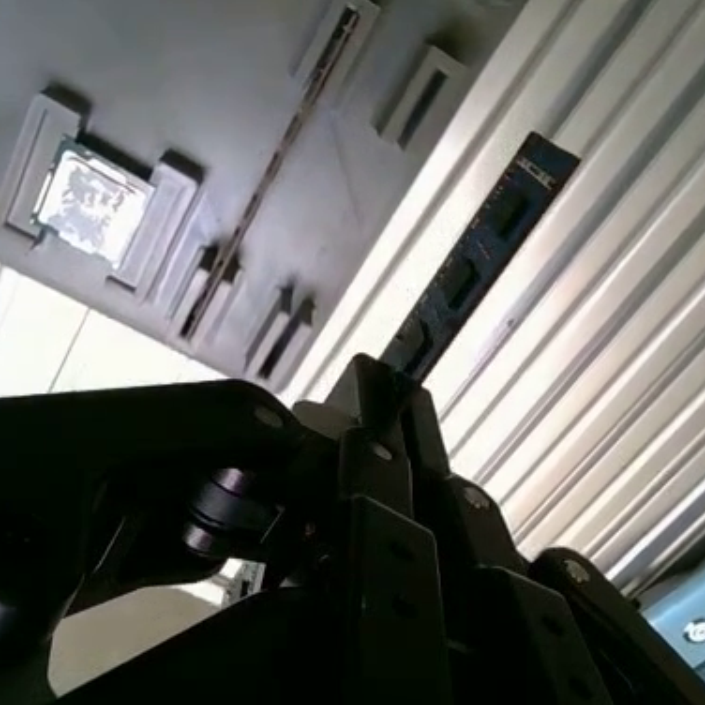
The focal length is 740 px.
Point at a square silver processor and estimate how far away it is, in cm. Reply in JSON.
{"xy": [90, 203], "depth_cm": 28.2}
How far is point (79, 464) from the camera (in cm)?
8.4
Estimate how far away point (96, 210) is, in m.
0.284
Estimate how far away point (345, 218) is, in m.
0.300
